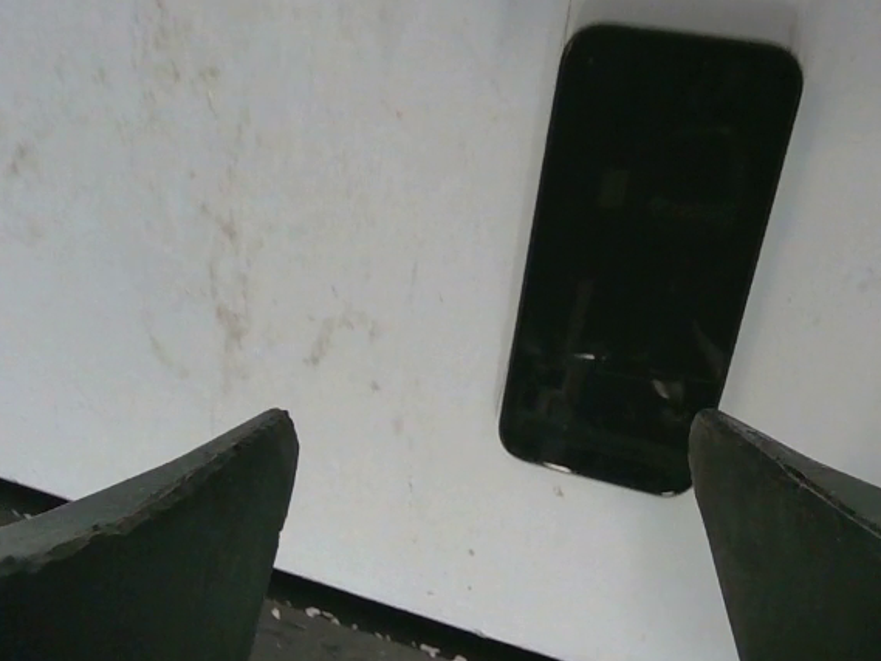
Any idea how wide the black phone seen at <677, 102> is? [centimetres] 7.1 cm
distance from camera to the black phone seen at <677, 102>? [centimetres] 20.0 cm
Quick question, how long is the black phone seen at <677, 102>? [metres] 0.146 m
